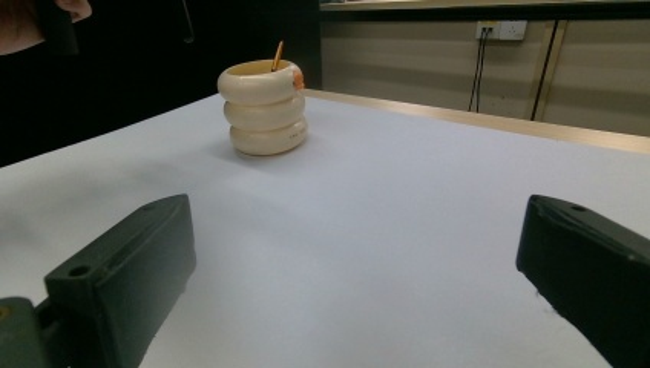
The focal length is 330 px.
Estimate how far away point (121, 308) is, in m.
0.061
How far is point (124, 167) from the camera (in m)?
0.425
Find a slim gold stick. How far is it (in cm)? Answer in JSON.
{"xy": [278, 52], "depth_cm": 42.3}
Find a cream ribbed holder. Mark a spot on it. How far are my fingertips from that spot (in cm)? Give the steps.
Where the fingertips would meet: at (350, 203), depth ≈ 11.2 cm
Cream ribbed holder: at (261, 91), depth ≈ 36.7 cm
Ahead = object depth − fingertip depth = 36.7 − 11.2 = 25.5 cm
Right of the fingertips ≈ -7.8 cm
Down from the fingertips ≈ -10.9 cm
Total distance = √(ahead² + right² + down²) = √(25.5² + (-7.8)² + (-10.9)²) = 28.8 cm
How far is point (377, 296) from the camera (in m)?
0.223
